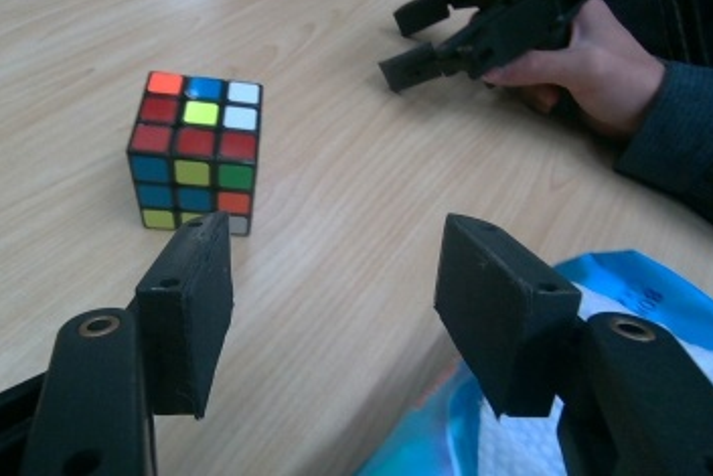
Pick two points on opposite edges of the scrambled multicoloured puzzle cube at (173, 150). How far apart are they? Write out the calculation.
Actual size ~ 5.4 cm
Edge pixels: (128, 147), (255, 158)
Apparent size = sqrt((255 - 128)**2 + (158 - 147)**2) = 127 px
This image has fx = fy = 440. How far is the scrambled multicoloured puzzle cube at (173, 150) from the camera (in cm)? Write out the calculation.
Distance = focal length * actual size / apparent size = 440 * 5.4 / 127 = 18.7 cm
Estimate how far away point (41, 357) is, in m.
0.187
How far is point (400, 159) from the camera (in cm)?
28.7
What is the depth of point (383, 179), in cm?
27.4
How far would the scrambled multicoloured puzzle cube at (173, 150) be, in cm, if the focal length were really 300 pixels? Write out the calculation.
Distance = focal length * actual size / apparent size = 300 * 5.4 / 127 = 12.8 cm
